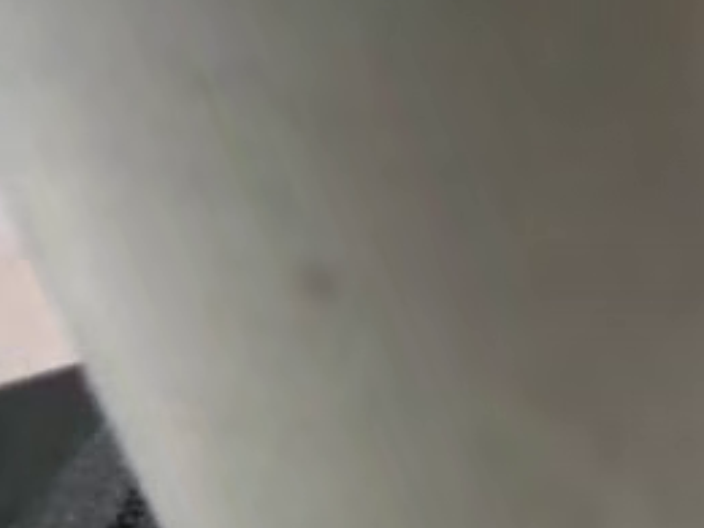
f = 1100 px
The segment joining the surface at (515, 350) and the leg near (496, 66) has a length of 1.4 cm.
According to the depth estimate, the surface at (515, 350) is 4.9 cm from the camera.
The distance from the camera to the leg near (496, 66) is 4.1 cm.
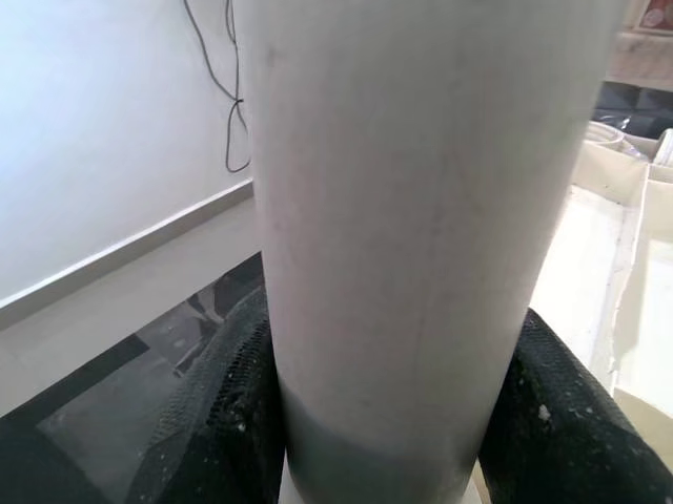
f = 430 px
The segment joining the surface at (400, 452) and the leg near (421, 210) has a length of 3.6 cm.
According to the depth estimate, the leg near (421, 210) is 4.8 cm from the camera.
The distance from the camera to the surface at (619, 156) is 28.1 cm.
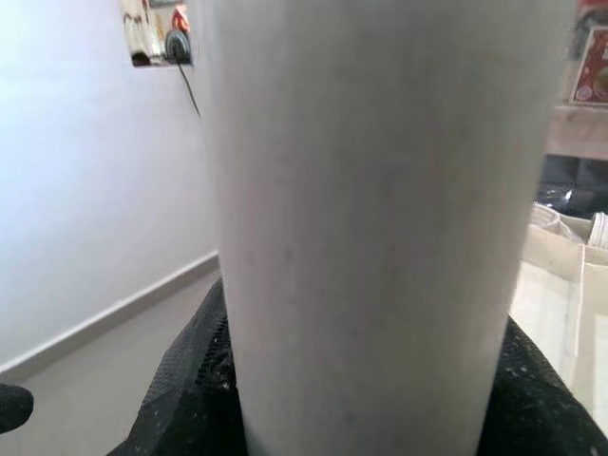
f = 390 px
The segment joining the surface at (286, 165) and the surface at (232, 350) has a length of 3.3 cm.
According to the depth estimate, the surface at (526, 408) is 5.9 cm from the camera.
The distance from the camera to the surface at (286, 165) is 4.5 cm.
